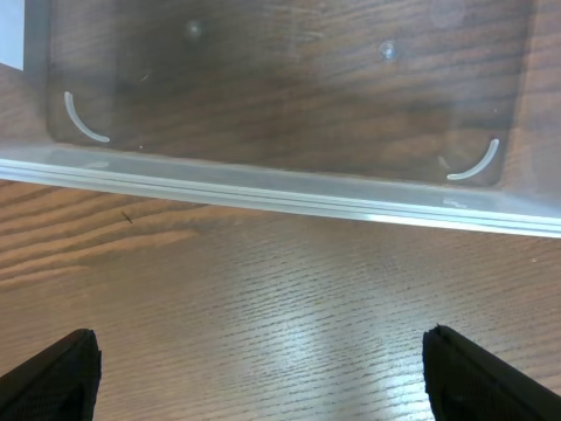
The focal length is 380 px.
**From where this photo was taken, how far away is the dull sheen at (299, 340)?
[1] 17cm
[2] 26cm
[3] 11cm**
[2]

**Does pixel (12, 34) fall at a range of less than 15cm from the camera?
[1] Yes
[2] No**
[2]

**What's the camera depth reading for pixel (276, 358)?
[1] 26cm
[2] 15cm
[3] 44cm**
[1]

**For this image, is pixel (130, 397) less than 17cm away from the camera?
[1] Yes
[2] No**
[2]

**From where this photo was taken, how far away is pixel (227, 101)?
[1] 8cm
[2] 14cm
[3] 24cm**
[3]

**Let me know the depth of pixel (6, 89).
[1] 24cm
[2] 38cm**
[1]

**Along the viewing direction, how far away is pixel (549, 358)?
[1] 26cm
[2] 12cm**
[1]

